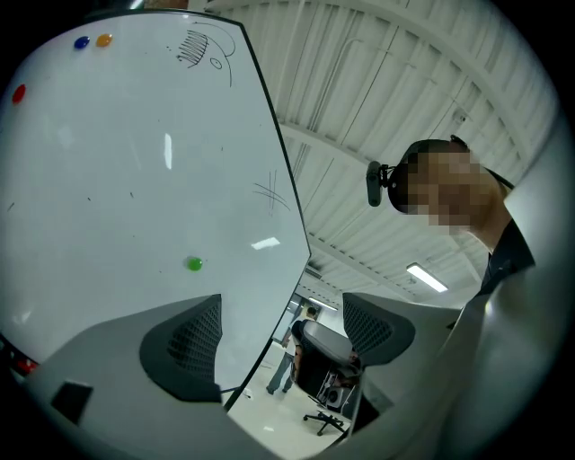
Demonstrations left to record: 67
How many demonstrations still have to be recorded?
67 demonstrations
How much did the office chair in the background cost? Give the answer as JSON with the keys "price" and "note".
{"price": null, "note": "The photo can't show what the chair cost, so I can't tell."}
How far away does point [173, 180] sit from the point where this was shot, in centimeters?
Close to 20cm.
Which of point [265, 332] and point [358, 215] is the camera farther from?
That's point [358, 215].
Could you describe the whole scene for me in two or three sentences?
A large whiteboard with a few colourful round magnets and some small black doodles fills the left side of this fisheye view. On the right, a person with a blurred-out face wears a device on their head beneath a white ribbed ceiling with strip lights. The dark pads of a gripper stick up from the bottom, and an office chair and another person can be seen in the background.
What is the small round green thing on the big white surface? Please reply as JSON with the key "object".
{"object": "magnet"}
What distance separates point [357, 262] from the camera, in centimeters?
Somewhere near 256cm.
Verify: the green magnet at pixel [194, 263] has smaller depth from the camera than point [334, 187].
Yep.
